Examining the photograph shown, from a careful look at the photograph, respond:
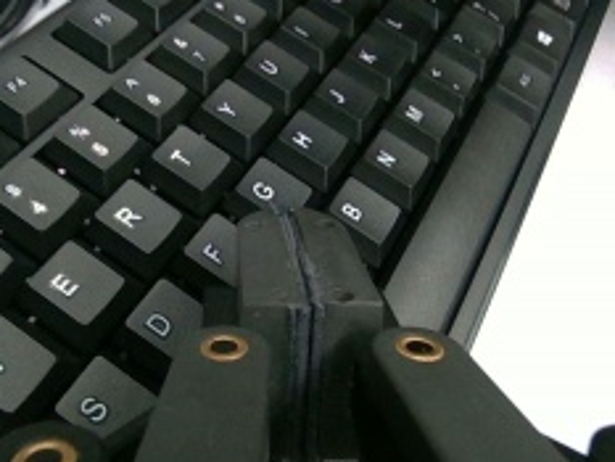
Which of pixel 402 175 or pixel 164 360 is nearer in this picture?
pixel 164 360

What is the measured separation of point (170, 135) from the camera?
0.432ft

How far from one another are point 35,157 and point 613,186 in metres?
0.166

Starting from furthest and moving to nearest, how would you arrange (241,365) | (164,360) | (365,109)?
(365,109), (164,360), (241,365)

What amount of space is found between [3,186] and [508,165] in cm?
12.3

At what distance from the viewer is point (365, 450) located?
0.072 meters

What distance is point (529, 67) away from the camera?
17.9 centimetres

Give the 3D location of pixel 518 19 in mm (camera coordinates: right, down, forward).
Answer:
(69, -70, 196)

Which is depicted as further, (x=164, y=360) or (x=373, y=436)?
(x=164, y=360)

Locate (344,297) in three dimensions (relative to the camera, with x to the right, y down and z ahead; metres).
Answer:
(0.004, 0.008, 0.074)

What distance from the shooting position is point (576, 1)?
205 mm

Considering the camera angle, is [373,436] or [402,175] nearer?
[373,436]

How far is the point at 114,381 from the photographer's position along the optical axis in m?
0.098

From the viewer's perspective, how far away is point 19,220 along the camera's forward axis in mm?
106

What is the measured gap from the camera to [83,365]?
102 millimetres

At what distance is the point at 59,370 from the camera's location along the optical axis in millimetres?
97

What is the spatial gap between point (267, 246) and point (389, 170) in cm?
6.2

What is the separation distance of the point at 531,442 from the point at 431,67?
0.129 metres

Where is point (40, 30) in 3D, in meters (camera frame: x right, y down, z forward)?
(-0.067, -0.050, 0.135)

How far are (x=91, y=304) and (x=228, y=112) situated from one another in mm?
57

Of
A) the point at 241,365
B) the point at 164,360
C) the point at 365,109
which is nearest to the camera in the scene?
the point at 241,365

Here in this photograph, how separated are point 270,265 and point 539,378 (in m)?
0.092

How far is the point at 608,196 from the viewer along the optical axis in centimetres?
18.4
